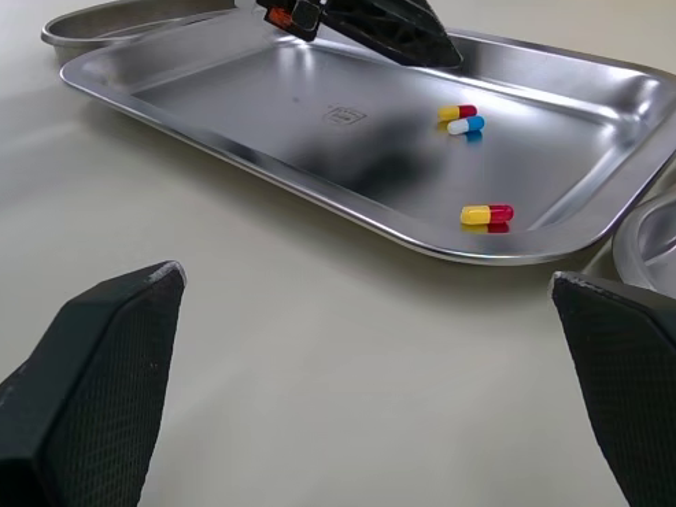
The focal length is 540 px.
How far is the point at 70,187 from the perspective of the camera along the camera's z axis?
248 millimetres

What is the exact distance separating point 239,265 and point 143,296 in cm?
11.7

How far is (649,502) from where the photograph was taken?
0.07 m

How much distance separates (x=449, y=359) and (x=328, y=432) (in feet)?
0.14

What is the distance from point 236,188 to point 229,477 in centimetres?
14.4

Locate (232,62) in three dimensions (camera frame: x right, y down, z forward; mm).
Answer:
(-77, -138, 382)

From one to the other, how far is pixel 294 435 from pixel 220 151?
136 millimetres

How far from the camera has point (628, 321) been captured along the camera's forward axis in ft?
0.26

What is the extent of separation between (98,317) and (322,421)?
85 mm

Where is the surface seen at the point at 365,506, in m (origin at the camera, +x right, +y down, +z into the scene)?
(0.006, 0.058, 0.122)

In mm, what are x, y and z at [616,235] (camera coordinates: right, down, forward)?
(92, -6, 176)

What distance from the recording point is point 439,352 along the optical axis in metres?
0.16

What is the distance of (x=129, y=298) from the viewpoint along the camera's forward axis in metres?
0.08

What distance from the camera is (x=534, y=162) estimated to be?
10.05 inches

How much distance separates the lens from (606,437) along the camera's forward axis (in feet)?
0.28

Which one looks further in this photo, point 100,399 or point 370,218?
point 370,218

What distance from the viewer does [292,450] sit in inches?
5.31

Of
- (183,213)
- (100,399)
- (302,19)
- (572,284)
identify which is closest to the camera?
(100,399)

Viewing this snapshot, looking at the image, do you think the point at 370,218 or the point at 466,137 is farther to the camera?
the point at 466,137

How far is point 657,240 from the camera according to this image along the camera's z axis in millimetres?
188

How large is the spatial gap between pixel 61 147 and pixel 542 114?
265mm

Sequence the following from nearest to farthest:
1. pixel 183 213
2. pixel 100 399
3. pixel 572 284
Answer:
pixel 100 399 → pixel 572 284 → pixel 183 213

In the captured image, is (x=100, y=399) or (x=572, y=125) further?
(x=572, y=125)
